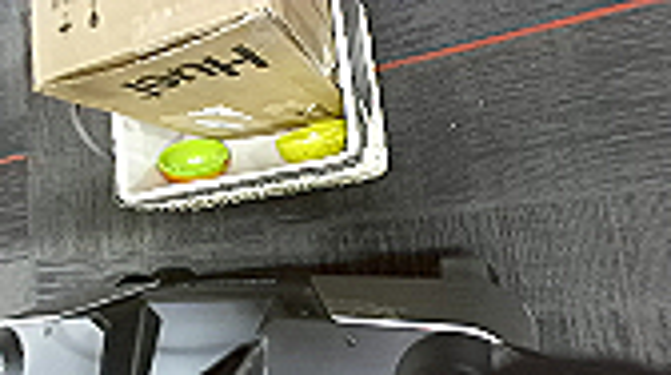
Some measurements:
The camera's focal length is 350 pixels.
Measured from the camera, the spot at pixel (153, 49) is two hundred ninety-seven millimetres away.
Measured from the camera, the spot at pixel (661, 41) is four hundred fifty-two millimetres away.
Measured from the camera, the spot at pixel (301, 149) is four hundred eighty-one millimetres away.
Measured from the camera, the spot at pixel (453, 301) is three hundred seventeen millimetres away.
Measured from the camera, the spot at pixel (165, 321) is four hundred eighteen millimetres away.
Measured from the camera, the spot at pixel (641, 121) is four hundred fifty-four millimetres away.
